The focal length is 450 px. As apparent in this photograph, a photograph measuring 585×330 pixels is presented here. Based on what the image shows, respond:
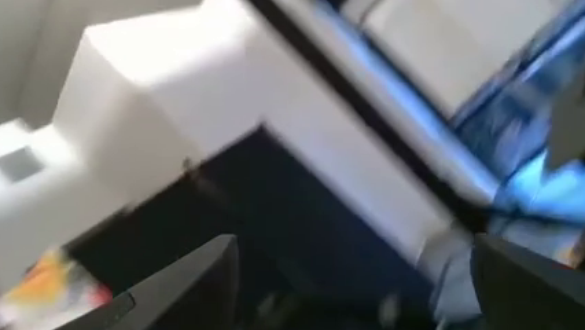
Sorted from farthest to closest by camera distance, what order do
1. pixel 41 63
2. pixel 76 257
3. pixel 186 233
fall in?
pixel 41 63, pixel 186 233, pixel 76 257

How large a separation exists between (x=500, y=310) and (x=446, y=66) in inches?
122.91

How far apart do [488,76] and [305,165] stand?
1355mm

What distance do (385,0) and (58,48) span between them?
2.194 metres

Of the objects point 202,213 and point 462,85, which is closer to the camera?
point 202,213

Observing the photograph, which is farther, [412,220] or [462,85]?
[412,220]

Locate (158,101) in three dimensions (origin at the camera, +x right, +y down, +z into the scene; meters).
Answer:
(-0.868, -0.415, 2.970)

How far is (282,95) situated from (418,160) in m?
2.914

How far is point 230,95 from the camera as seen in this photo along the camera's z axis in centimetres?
329.6

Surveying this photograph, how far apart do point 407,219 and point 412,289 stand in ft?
2.435

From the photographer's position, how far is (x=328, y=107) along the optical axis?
3.554 m

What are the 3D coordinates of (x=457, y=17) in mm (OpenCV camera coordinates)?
(1081, -961, 2860)

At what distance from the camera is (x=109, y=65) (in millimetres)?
3010

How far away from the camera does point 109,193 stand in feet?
10.976

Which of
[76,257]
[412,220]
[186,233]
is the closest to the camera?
[76,257]

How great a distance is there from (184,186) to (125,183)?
3.416ft

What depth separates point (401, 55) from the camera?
3047mm

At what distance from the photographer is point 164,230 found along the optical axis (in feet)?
7.346

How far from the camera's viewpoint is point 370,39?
3108mm

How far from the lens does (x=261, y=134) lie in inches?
118.85

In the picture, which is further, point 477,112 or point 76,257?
point 477,112

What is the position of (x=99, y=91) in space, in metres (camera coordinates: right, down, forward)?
(-1.313, -0.500, 3.127)

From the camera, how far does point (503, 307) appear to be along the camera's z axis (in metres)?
0.088
